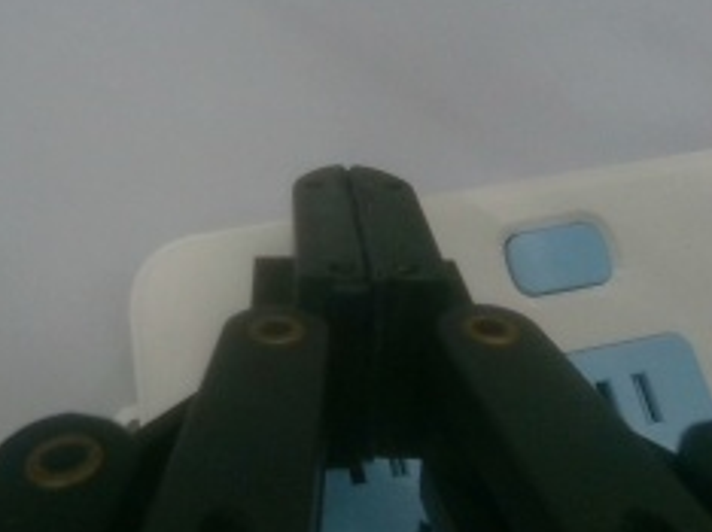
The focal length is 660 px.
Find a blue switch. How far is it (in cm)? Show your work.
Location: (558, 256)
Opposite edges: (510, 266), (609, 248)
Apparent span = √((609 - 510)² + (266 - 248)²) = 101 px
Real span ≈ 1.8 cm
Depth = focal length × real span / apparent span = 660 × 1.8 / 101 = 11.8 cm
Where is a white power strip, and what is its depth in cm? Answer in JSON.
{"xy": [710, 272], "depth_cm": 11.5}
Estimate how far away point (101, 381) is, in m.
0.134
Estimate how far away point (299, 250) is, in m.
0.085
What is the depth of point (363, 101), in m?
0.160
